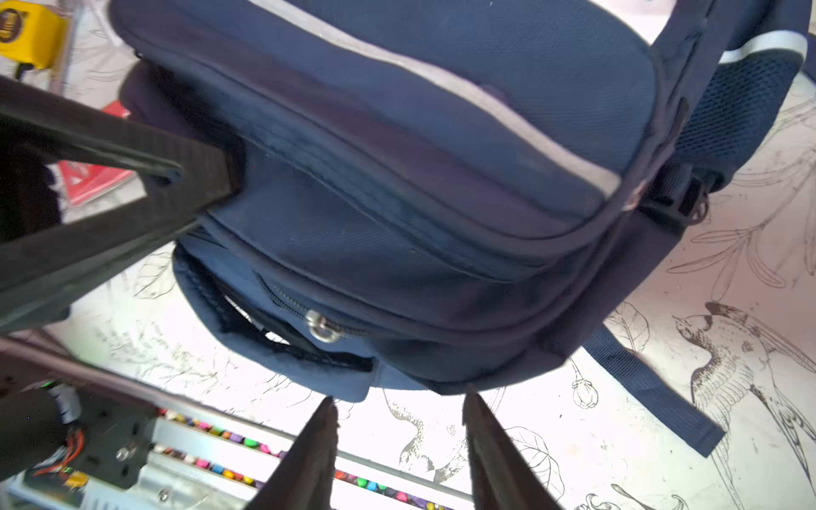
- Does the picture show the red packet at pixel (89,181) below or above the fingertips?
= above
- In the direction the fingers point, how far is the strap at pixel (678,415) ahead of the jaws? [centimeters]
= 7.9
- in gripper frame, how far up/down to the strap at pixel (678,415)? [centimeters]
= down by 11.8
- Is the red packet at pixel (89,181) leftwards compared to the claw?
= yep
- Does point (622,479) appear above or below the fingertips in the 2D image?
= below
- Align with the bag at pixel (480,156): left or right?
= right
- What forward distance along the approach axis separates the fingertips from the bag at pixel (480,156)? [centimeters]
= 3.7
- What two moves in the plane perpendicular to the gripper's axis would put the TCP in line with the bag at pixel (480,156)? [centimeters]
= right by 2.8; up by 7.0
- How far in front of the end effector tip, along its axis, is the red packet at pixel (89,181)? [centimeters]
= 23.0
